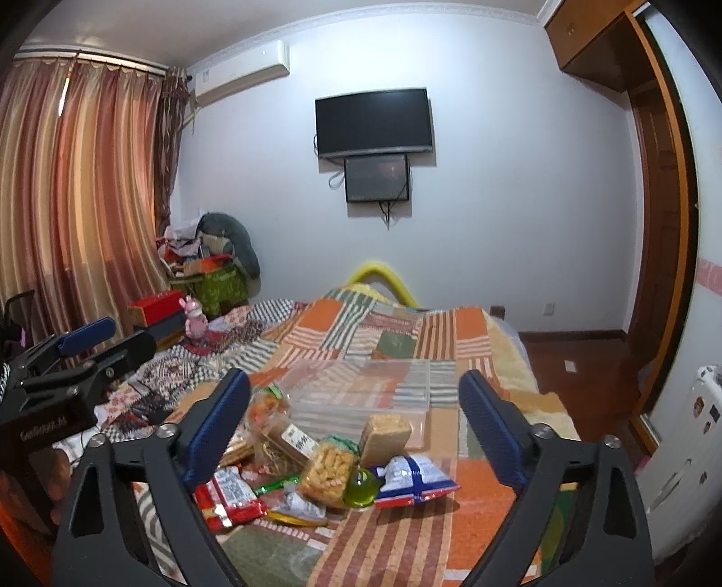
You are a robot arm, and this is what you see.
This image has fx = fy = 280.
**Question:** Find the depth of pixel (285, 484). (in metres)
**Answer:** Maybe 0.28 m.

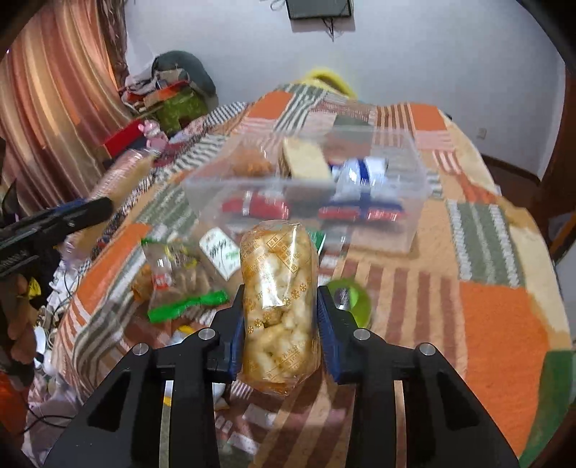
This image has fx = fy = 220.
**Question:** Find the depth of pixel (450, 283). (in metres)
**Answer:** Maybe 0.16 m.

